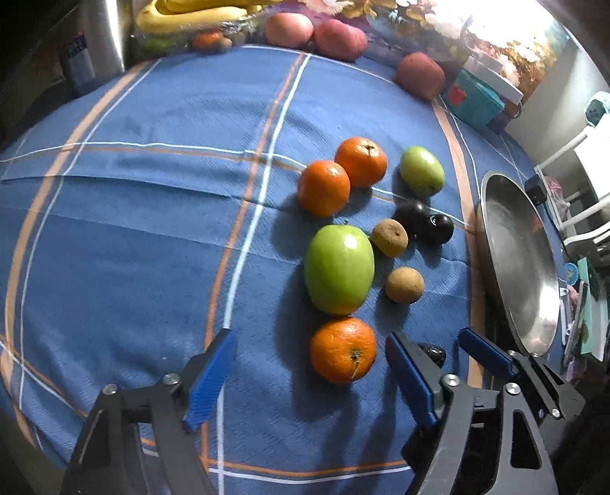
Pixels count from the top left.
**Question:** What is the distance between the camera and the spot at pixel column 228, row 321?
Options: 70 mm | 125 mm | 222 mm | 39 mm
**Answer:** 125 mm

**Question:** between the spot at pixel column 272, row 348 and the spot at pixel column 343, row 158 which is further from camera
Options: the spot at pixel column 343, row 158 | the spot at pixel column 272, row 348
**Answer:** the spot at pixel column 343, row 158

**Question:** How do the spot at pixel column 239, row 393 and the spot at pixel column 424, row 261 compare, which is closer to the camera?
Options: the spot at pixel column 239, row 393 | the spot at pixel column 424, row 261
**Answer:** the spot at pixel column 239, row 393

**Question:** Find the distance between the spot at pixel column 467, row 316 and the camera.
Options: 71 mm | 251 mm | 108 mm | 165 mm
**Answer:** 165 mm

